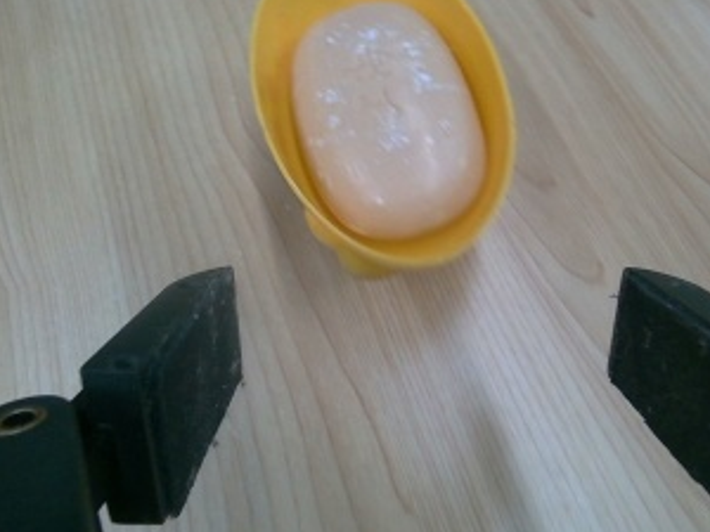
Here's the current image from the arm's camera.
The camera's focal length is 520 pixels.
Input: What's the distance to pixel 294,476 from the camera position?
Output: Around 0.170 metres.
Input: How big is the depth gap between pixel 692,79 and pixel 273,422?
Output: Around 0.036 metres, I think.
Input: distance from pixel 204,500 to the dish at 275,131?
Output: Around 0.121 metres.
Input: Checking: how far is pixel 673,187 from my camera right now?
Output: Somewhere near 0.195 metres.
